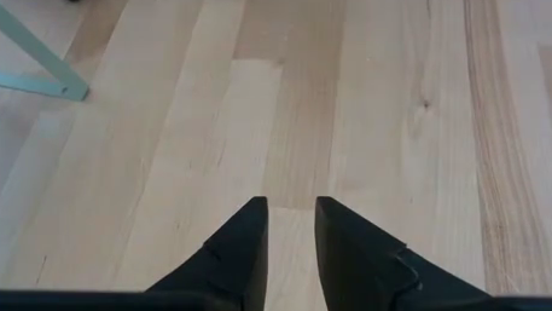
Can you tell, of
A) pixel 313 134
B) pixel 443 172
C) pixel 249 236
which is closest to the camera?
pixel 249 236

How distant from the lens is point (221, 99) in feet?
1.067

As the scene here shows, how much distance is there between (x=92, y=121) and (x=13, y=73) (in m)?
0.138

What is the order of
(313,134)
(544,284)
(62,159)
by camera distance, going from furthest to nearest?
1. (62,159)
2. (313,134)
3. (544,284)

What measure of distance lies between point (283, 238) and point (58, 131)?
0.234m

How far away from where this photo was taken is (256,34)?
0.350 metres

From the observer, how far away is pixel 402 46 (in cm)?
31.3

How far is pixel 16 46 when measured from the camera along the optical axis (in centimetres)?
41.6

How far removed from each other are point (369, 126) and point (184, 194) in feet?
0.478

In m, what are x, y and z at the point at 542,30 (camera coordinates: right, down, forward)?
(0.197, -0.092, 0.296)

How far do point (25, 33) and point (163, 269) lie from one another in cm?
20.8

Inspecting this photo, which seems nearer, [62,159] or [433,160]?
[433,160]

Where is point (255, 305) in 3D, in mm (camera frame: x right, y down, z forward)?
(-4, 27, 70)

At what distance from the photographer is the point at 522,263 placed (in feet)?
0.759

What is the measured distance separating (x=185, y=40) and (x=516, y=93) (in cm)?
27.5

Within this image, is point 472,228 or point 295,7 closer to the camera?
point 472,228

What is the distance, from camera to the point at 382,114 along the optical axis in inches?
11.44

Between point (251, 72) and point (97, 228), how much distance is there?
0.580 feet

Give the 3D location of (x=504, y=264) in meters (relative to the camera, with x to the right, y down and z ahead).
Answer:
(0.131, 0.062, 0.233)

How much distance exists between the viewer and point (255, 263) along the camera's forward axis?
0.069m

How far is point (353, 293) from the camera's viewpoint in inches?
3.02

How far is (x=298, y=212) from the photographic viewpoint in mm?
269

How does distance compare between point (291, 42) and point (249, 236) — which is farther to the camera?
point (291, 42)
